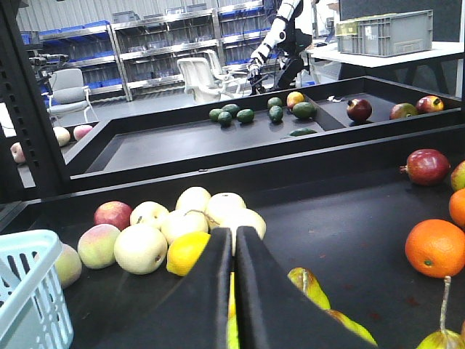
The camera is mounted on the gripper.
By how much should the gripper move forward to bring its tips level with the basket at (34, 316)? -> Still 22.1 cm.
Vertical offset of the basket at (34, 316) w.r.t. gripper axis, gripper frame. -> Estimate: 23.6 cm down.
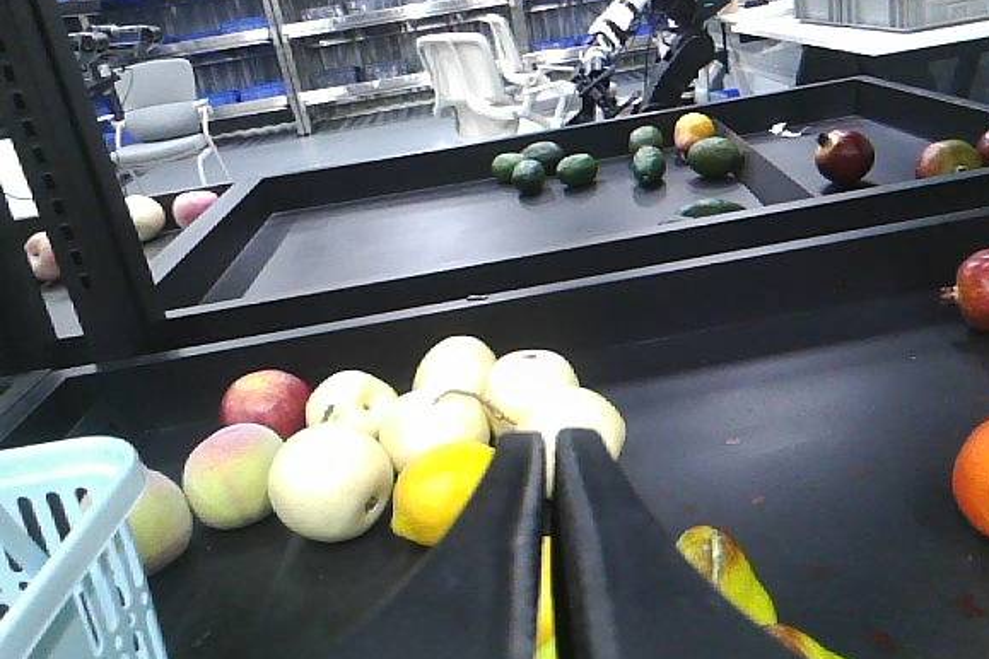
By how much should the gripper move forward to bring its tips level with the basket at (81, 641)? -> Still 22.1 cm.
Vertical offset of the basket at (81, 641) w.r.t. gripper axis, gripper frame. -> Estimate: 23.6 cm down.
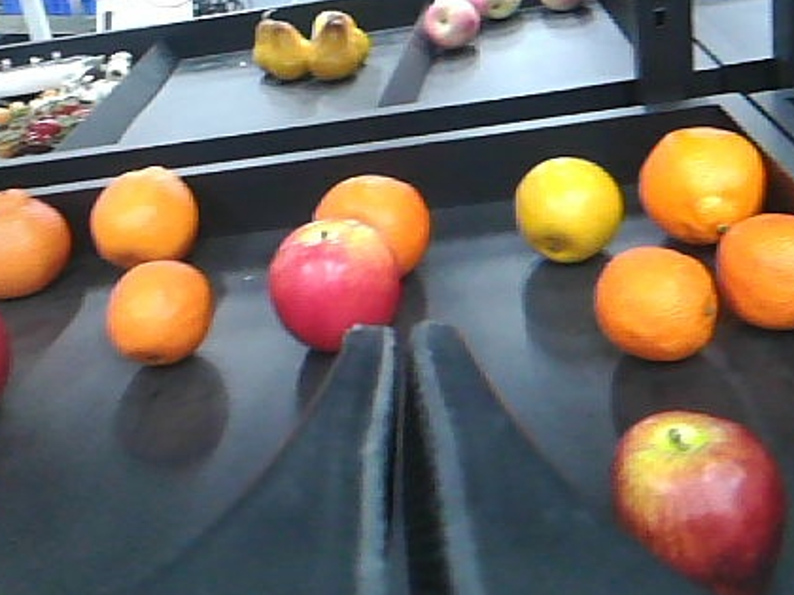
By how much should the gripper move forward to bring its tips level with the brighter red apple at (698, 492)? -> Still 21.2 cm.
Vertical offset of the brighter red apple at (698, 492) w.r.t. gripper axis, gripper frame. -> Estimate: 19.6 cm down.
